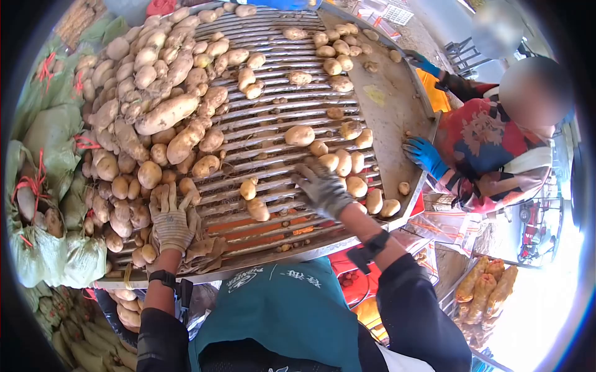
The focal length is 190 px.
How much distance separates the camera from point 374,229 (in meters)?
0.38

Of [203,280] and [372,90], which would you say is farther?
[372,90]

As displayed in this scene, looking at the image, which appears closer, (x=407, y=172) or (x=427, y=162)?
(x=427, y=162)

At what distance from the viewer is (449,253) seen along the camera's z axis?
134.9 cm

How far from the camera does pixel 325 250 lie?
454 mm

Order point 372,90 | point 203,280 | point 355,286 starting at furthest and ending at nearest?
1. point 355,286
2. point 372,90
3. point 203,280

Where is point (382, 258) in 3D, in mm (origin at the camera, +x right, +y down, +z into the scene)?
(178, 139, 344)

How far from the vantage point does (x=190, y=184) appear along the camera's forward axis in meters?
0.42

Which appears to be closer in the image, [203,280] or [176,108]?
[176,108]

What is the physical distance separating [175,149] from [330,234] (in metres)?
0.44

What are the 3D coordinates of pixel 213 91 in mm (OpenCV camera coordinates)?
(-212, -261, 416)

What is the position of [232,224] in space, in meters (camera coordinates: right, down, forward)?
(-0.160, 0.086, 0.464)

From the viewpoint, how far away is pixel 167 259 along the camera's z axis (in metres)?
0.32

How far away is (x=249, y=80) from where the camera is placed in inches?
17.56

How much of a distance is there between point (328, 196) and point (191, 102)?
38.9 centimetres

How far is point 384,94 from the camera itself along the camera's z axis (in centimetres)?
58.6

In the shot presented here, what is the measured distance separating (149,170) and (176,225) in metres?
0.14

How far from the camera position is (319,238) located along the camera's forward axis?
0.50 meters

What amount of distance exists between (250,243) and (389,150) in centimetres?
51.6

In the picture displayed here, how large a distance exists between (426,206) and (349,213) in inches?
57.52

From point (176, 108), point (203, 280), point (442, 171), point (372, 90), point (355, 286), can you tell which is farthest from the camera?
point (355, 286)

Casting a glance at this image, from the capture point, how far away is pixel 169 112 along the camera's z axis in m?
0.32

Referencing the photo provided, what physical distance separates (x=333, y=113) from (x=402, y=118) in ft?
1.04
